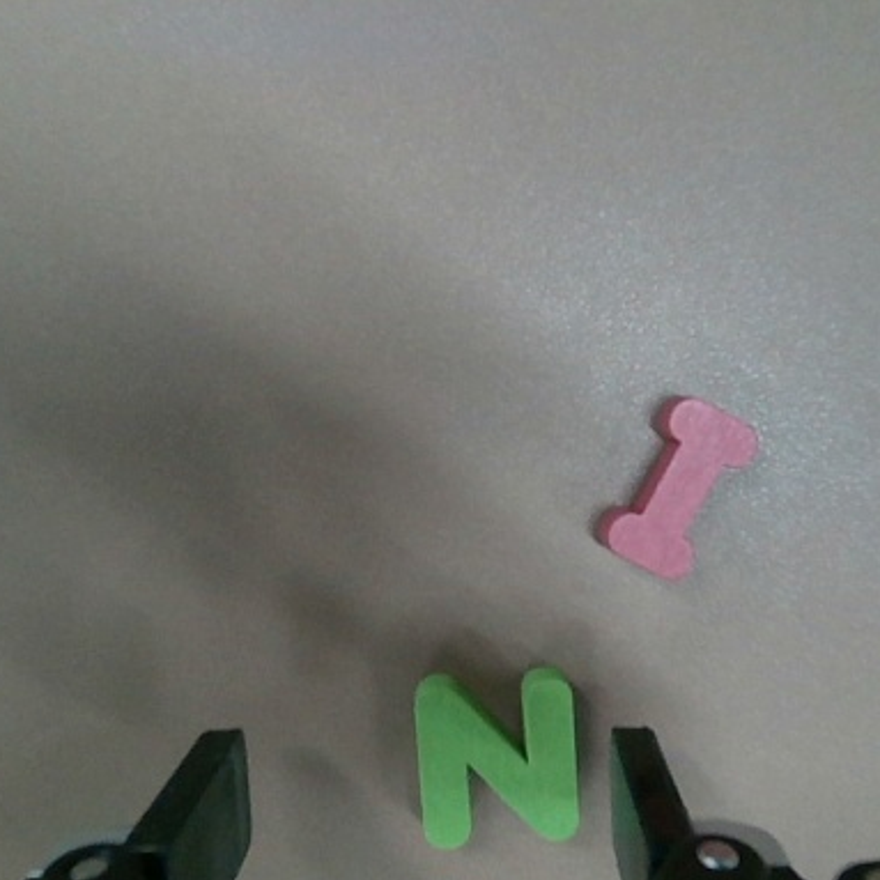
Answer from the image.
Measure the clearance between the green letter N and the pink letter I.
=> roughly 2.4 cm
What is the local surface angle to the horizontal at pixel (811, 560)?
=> roughly 0°
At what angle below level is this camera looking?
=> roughly 85°
